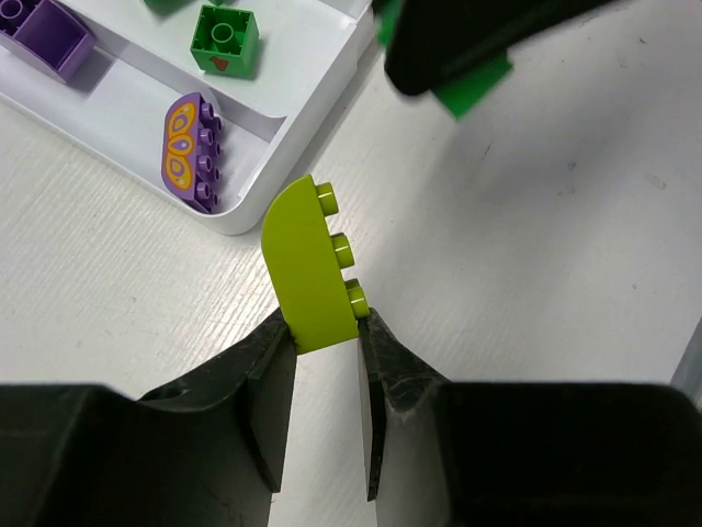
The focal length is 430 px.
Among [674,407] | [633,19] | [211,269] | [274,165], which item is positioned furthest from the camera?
[633,19]

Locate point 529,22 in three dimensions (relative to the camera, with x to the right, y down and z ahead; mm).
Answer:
(40, -53, 92)

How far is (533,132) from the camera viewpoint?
0.883 feet

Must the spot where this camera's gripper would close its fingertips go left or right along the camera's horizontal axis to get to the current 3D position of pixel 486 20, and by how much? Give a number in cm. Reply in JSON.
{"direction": "right", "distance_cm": 3.7}

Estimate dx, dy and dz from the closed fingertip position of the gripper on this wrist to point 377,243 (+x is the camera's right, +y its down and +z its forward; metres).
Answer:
(0.026, -0.031, 0.110)

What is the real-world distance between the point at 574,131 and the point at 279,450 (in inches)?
10.35

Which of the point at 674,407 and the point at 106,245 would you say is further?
the point at 106,245

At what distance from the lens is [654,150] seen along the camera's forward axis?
26.6 cm

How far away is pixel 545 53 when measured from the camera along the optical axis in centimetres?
27.7

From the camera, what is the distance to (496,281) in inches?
10.02

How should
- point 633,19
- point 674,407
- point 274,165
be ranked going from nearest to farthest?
point 674,407, point 274,165, point 633,19

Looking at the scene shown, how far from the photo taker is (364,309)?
0.405 feet

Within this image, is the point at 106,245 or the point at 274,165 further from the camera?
the point at 106,245

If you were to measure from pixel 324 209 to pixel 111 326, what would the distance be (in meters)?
0.195

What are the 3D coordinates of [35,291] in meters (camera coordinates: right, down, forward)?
(-0.186, 0.014, 0.258)

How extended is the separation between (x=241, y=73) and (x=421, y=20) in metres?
0.206

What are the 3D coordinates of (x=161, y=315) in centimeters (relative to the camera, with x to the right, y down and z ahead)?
(-10.7, 2.9, 25.5)

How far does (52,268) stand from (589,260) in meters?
0.325

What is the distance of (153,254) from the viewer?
0.856 feet

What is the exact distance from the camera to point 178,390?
0.251 feet

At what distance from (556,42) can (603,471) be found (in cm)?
32.1

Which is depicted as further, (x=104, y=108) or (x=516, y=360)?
(x=104, y=108)

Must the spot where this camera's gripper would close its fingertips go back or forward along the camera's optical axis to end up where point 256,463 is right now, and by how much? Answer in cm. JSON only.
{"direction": "back", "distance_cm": 6.6}

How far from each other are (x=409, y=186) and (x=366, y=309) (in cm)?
15.7

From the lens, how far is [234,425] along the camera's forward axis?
0.223 ft

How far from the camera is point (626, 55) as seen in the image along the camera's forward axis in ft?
0.907

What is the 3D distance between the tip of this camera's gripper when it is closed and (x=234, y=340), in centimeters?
12.1
